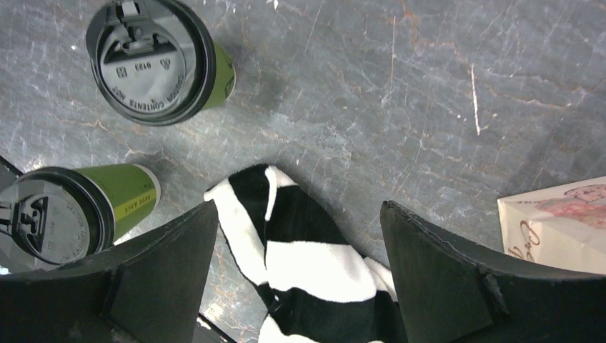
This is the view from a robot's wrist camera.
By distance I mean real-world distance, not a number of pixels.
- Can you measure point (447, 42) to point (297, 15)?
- That's roughly 14.8 cm.
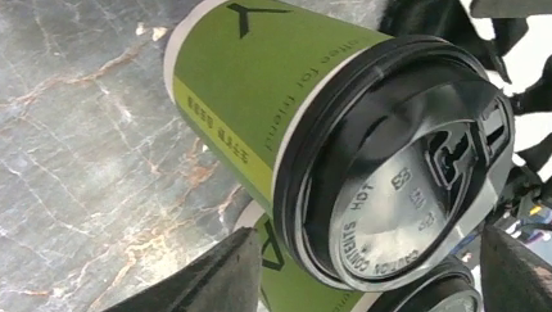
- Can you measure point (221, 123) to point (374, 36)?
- That's roughly 5.9 cm.
